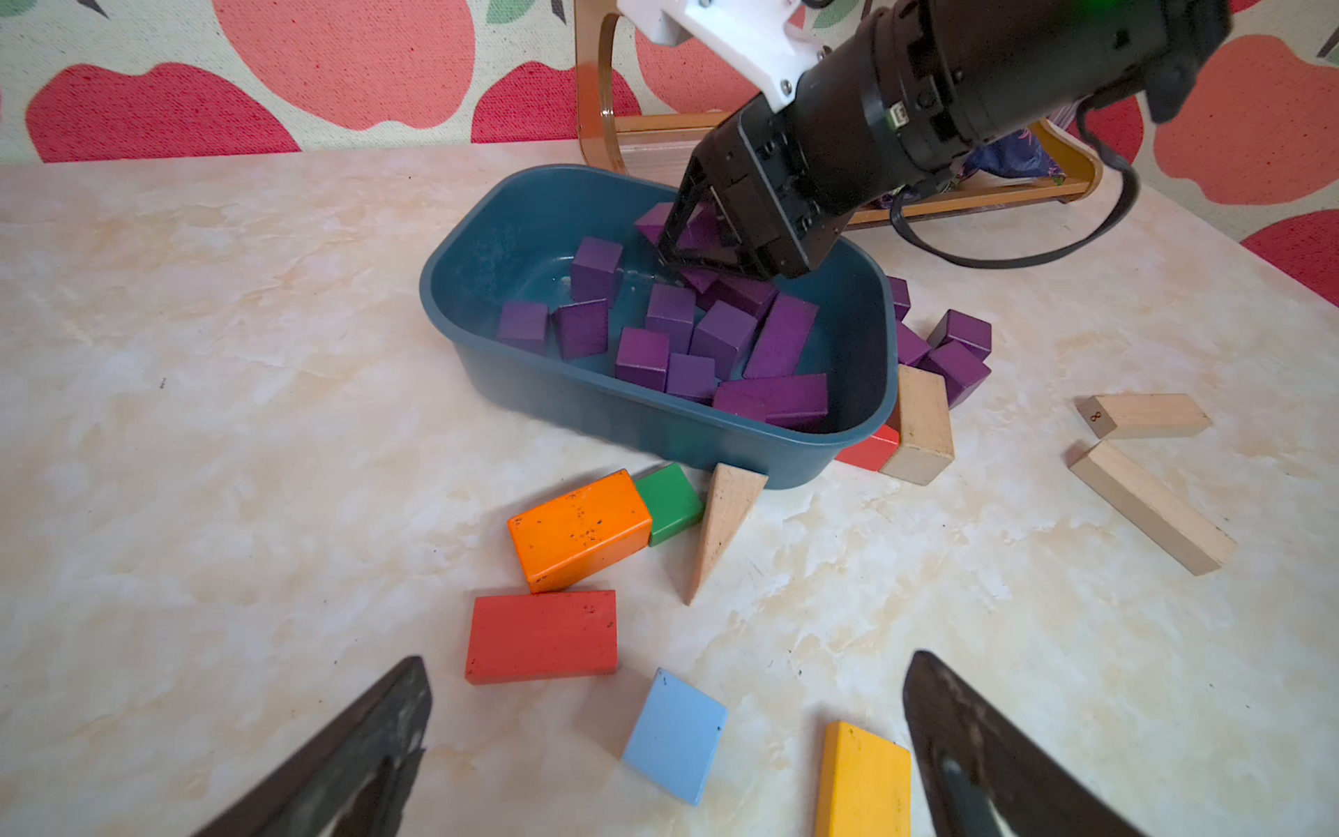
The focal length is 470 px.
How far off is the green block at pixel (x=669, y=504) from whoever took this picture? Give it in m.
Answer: 0.232 metres
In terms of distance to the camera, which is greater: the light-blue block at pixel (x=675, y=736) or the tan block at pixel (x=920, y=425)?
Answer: the tan block
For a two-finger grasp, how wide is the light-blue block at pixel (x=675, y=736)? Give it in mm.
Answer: 29 millimetres
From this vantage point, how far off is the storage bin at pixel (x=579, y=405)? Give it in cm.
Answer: 23.9 centimetres
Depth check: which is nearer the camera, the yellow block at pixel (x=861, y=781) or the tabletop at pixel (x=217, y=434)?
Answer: the yellow block
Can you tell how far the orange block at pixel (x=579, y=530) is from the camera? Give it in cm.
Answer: 20.6 centimetres
